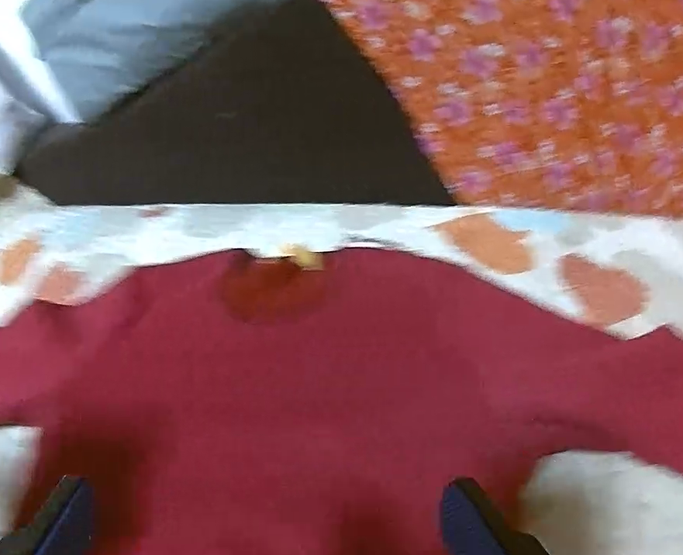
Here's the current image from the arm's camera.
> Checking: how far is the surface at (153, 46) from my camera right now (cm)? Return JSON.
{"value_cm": 52.2}
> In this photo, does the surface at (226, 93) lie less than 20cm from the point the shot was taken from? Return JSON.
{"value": false}
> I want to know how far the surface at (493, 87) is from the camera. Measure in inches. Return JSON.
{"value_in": 17.7}
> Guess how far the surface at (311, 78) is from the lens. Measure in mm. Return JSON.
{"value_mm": 488}
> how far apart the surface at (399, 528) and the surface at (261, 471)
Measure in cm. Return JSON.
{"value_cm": 9.3}
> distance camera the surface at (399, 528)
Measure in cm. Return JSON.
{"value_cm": 24.0}
